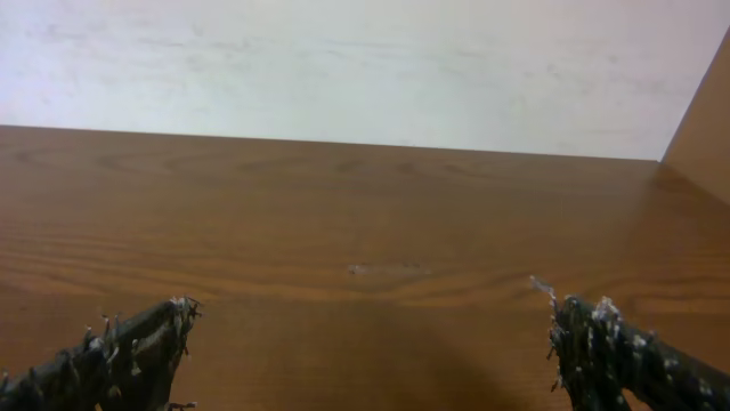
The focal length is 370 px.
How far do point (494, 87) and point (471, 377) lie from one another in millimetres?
448

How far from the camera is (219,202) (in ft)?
1.44

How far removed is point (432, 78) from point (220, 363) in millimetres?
475

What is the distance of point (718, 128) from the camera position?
0.55 meters

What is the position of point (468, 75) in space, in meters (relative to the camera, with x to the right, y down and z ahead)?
(0.162, -0.194, 0.561)

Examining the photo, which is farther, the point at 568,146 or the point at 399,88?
the point at 568,146

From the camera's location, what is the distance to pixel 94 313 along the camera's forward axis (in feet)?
0.96

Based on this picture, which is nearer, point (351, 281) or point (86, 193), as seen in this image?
point (351, 281)

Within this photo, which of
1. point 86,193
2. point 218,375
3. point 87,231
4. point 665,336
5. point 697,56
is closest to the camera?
point 218,375

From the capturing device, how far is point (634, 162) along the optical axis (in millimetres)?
633

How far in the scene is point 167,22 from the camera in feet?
1.68

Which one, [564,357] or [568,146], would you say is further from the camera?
[568,146]

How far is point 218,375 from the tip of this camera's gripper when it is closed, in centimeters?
20.7

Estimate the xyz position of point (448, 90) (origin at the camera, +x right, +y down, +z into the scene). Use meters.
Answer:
(0.135, -0.174, 0.571)

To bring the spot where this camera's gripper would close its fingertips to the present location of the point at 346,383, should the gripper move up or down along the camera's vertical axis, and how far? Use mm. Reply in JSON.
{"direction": "down", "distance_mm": 90}

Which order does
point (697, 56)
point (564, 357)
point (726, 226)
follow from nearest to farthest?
point (564, 357)
point (726, 226)
point (697, 56)

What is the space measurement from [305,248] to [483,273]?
0.18 m

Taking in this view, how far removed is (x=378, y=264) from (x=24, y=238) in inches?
13.77

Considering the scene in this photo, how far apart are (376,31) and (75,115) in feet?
1.60

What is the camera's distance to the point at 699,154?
57.6cm

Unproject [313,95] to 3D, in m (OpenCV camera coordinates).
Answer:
(-0.075, -0.167, 0.570)

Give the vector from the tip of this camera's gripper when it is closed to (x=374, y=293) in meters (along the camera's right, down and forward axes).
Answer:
(0.012, 0.046, 0.237)

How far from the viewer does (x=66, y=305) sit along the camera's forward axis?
0.975 ft

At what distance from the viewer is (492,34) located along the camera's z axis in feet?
1.75

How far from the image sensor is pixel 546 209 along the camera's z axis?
1.568 feet

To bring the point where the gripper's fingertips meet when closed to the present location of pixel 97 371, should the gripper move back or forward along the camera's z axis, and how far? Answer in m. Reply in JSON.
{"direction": "back", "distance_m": 0.029}

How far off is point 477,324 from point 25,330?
350 millimetres
